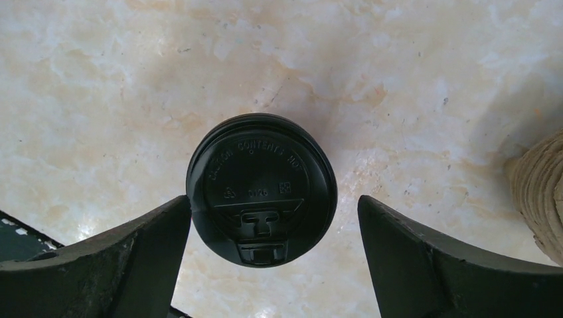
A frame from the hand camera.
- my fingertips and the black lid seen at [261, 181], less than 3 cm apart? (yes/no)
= Yes.
